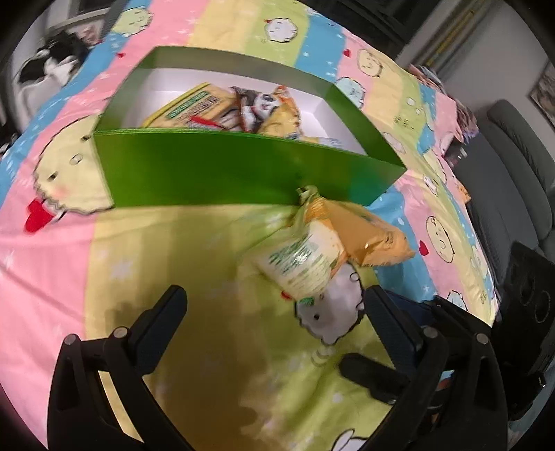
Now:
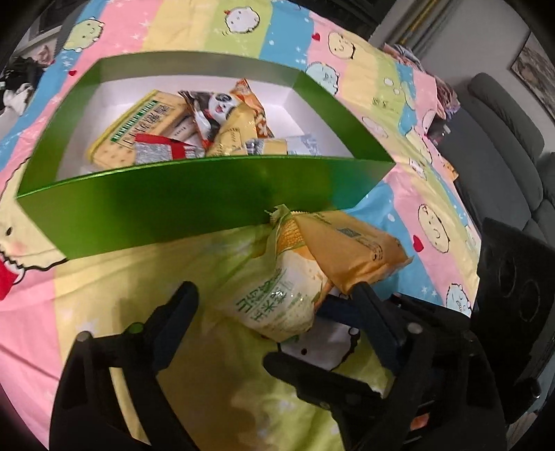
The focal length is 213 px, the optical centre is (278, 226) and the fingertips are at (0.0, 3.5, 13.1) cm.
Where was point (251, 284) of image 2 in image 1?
[282, 244]
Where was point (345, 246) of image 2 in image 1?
[362, 226]
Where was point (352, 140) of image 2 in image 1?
[373, 150]
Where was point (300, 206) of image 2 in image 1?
[325, 193]
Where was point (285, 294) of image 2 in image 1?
[310, 253]
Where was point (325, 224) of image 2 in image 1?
[345, 209]
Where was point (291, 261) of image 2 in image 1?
[317, 228]
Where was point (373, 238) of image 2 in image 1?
[386, 226]
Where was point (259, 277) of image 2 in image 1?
[288, 239]
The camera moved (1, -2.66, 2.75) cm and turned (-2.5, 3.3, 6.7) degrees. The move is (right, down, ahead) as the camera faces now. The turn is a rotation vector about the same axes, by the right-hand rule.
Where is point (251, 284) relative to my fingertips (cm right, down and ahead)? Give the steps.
Match in image 1: (282, 244)
Lens distortion: small
With the camera's turn undone = (282, 244) rotated by (2.5, -3.3, -6.7) degrees = (271, 235)
Shift in y = 235 - 284 = -49 px
Pixels from centre = 235 - 226 = 9 px
Depth = (focal length * move down - pixels from centre * move ahead) / shift = (213 * (-2.66) - 9 * 2.75) / (-49) = (-566.58 - 24.75) / (-49) = -591.33 / (-49) = 12.1 cm
Right of the camera = (x - centre x) * depth / focal length = (251 - 278) * 12.1 / 213 = -1.5 cm
Down from the camera = (y - centre y) * depth / focal length = (284 - 226) * 12.1 / 213 = 3.3 cm
From the fingertips = (right, down, depth) - fingertips = (-1.5, 3.3, 12.1) - (0.0, 3.5, 13.1) = (-1.5, -0.2, -1.0) cm
Between the fingers? yes
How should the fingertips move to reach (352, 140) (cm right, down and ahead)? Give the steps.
Match in image 1: (373, 150)
Lens distortion: too large to triangulate
Depth ~ 20.5 cm
Right of the camera ~ 7.9 cm
Down from the camera ~ -9.2 cm
From the fingertips = (right, down, depth) - fingertips = (7.9, -9.2, 20.5) - (0.0, 3.5, 13.1) = (7.9, -12.7, 7.4) cm
Between the fingers? no
